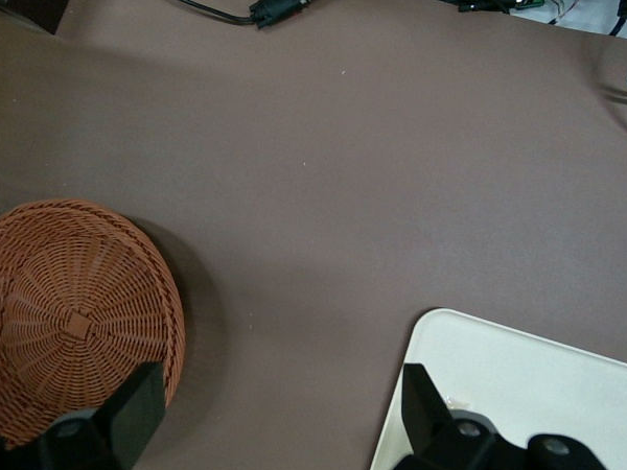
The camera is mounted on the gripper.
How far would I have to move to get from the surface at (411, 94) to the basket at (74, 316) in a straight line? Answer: approximately 18.3 inches
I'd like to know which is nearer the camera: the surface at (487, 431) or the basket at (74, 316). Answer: the surface at (487, 431)
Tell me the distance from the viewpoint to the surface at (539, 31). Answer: approximately 17.3 inches
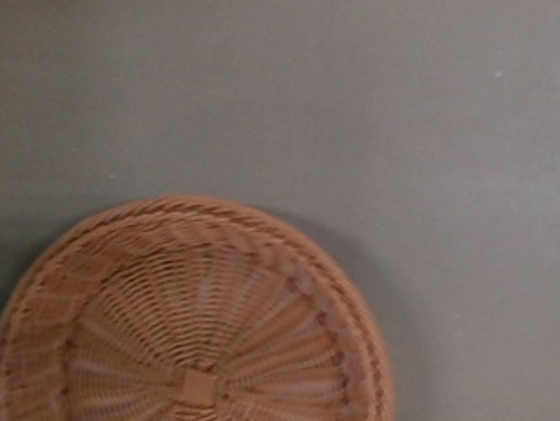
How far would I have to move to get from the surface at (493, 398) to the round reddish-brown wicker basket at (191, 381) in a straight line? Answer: approximately 9.2 inches
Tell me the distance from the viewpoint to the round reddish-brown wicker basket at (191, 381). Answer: approximately 21.2 inches
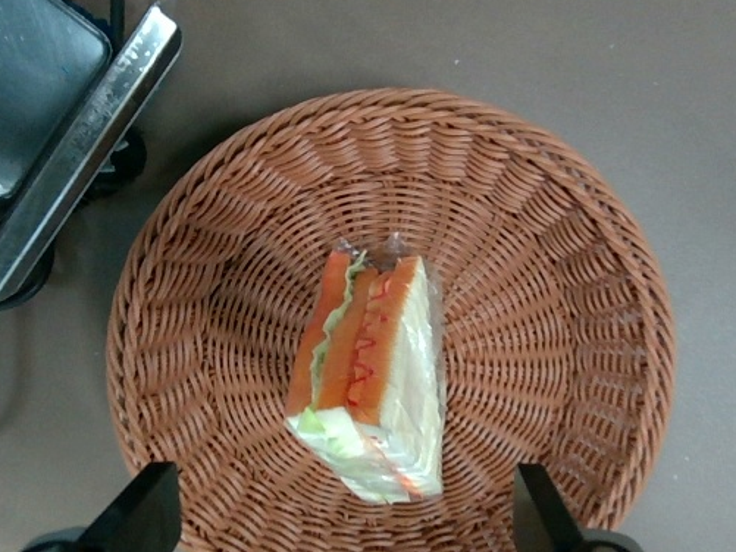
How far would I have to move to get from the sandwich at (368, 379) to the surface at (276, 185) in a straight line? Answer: approximately 5.1 inches
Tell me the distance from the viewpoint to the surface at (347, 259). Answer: approximately 11.8 inches
